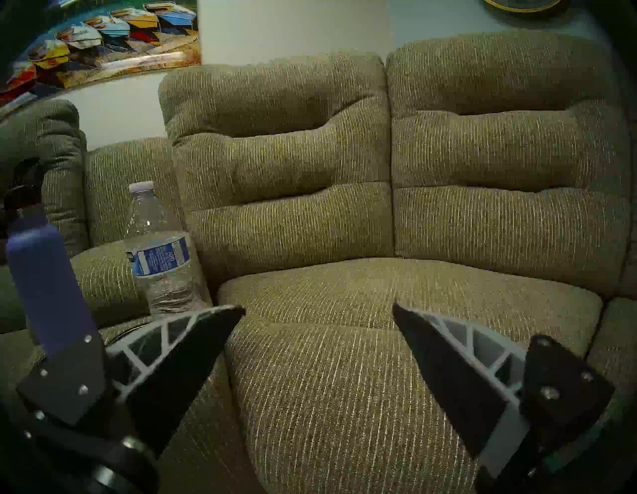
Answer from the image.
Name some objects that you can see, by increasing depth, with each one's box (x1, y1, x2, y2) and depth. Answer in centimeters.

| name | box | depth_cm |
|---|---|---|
| clear plastic water bottle | [125, 181, 207, 316] | 25.0 |
| beige striped couch | [72, 31, 637, 494] | 55.1 |

